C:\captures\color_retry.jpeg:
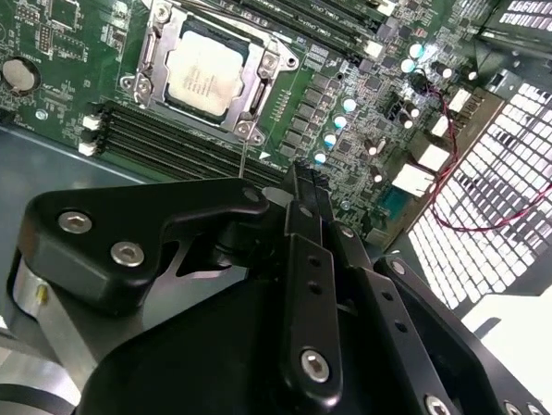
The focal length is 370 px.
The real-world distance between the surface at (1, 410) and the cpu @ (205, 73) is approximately thirty centimetres.
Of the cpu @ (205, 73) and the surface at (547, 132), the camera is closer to the surface at (547, 132).
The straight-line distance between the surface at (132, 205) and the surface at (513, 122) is twenty centimetres.
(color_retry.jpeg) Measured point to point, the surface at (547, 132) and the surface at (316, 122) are thirteen centimetres apart.
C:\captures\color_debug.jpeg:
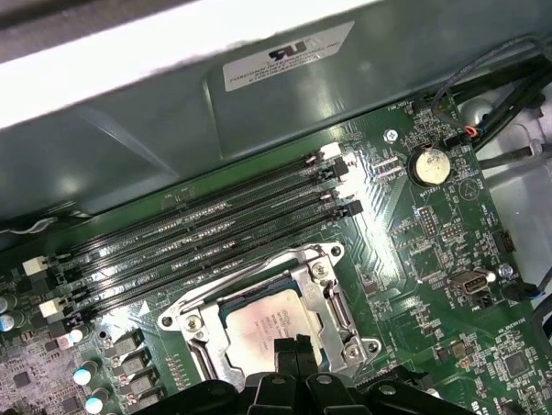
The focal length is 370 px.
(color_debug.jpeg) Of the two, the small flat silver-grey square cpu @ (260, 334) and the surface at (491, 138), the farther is the surface at (491, 138).
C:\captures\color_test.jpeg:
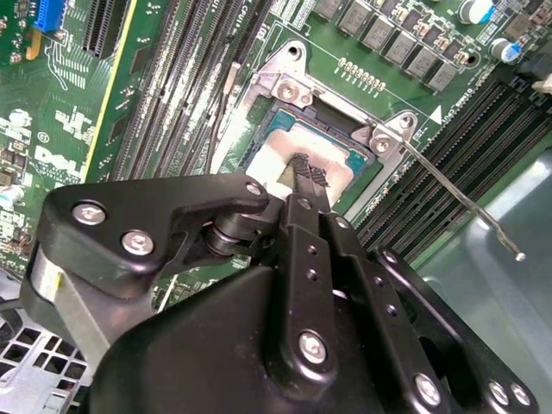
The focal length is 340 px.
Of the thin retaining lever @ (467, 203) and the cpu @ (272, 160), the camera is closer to the thin retaining lever.
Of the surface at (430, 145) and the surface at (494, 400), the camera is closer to the surface at (494, 400).
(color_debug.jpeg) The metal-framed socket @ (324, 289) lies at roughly nineteen centimetres from the camera.
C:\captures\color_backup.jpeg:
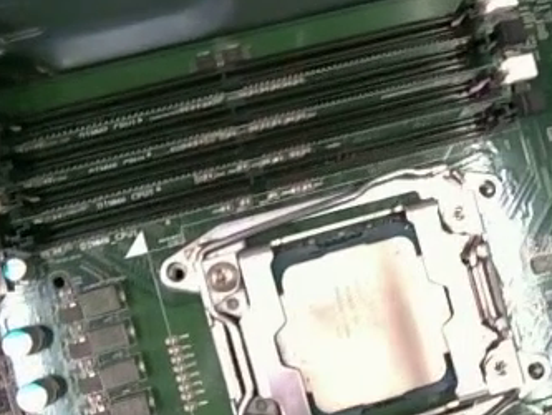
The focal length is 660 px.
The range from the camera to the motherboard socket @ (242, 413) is eighteen centimetres.
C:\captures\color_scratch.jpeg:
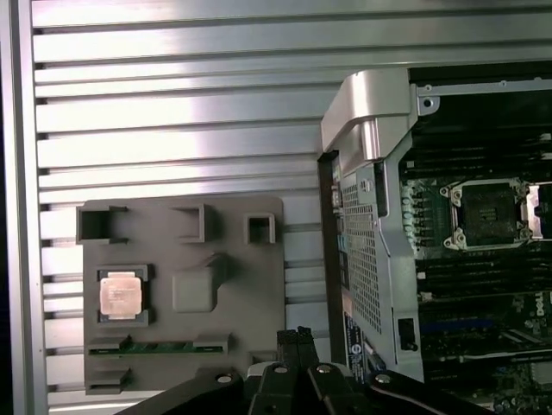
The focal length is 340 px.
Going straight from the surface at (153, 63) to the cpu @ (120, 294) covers twenty-six centimetres.
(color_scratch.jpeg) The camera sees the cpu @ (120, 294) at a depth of thirty-six centimetres.
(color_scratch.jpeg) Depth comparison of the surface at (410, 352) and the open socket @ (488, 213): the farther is the open socket @ (488, 213).
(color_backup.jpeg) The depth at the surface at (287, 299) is eighteen centimetres.
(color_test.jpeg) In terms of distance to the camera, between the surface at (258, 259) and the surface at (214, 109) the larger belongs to the surface at (214, 109).
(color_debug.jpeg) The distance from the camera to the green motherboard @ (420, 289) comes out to twenty centimetres.
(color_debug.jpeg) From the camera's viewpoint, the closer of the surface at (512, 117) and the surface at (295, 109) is the surface at (295, 109).
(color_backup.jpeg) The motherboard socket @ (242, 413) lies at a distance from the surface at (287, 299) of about three centimetres.
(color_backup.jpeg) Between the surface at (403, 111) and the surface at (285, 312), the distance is seven centimetres.
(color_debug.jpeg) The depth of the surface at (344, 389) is eleven centimetres.
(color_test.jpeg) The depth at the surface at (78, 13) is thirteen centimetres.
